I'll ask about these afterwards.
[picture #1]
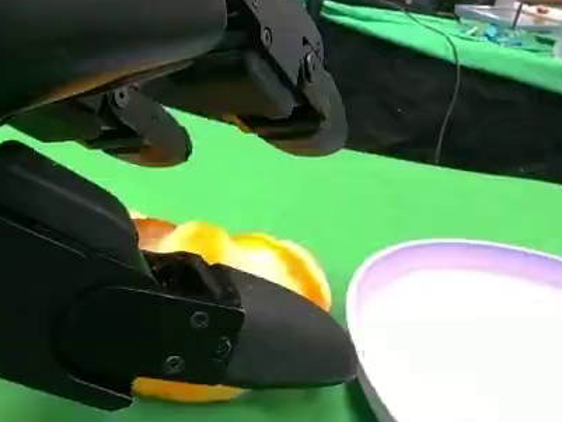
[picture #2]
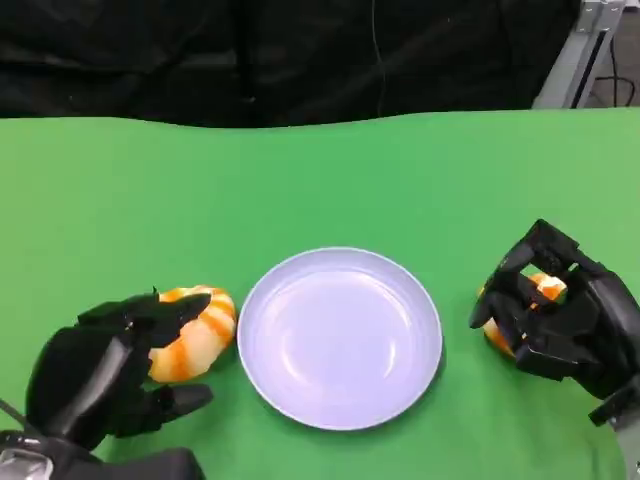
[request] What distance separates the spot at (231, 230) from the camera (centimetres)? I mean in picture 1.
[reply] Approximately 32.2 cm
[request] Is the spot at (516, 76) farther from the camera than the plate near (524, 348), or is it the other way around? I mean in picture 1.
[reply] The spot at (516, 76)
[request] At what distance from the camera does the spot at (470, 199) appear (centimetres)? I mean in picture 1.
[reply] Approximately 45.6 cm
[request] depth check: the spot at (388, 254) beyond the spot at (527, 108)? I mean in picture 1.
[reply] No
